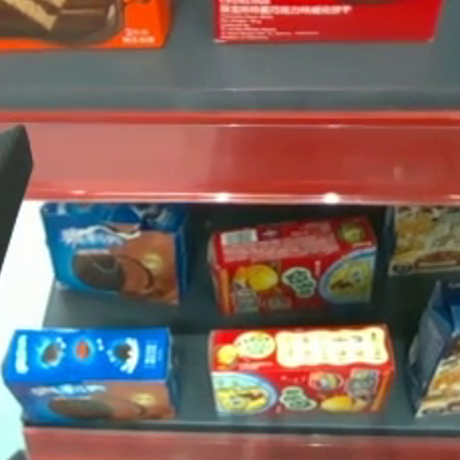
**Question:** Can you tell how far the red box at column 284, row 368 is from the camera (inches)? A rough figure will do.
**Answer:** 21in

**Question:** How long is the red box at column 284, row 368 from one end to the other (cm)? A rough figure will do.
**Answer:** 14cm

